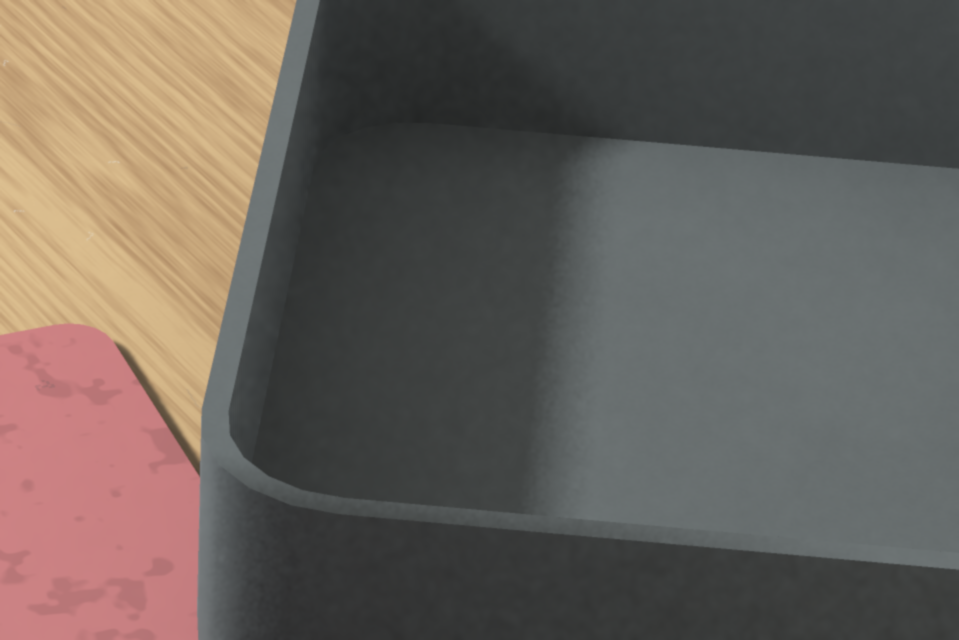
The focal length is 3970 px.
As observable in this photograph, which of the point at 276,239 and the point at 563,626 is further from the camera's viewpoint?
the point at 276,239

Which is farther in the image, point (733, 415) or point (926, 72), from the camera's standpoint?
point (926, 72)

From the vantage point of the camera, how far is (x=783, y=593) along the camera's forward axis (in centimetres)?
63.3

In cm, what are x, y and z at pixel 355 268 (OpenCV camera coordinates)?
(-2.4, -1.0, 76.3)

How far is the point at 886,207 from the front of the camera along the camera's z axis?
2.600 ft

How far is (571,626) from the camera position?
640 mm

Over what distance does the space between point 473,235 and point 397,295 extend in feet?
0.088

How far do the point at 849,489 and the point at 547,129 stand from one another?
0.130 m

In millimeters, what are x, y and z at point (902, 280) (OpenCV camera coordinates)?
(82, -8, 770)

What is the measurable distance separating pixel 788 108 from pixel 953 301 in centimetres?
6.1

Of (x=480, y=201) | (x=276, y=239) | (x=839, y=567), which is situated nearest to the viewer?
(x=839, y=567)

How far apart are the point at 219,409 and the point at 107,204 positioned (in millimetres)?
143

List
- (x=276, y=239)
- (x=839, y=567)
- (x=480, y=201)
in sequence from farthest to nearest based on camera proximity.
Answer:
(x=480, y=201), (x=276, y=239), (x=839, y=567)

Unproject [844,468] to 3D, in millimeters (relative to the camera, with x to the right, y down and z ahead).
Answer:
(66, 27, 716)

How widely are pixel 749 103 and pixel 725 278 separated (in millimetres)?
50

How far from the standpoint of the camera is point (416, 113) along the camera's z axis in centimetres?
80.8

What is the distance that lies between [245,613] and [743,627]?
8.2 cm

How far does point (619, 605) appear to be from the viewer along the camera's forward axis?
0.637 metres

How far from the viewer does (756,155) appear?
80.6 cm

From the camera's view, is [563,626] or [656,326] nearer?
[563,626]

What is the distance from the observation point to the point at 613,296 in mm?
760

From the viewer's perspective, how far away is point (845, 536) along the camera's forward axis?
69.9 centimetres

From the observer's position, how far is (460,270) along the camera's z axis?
2.507 feet
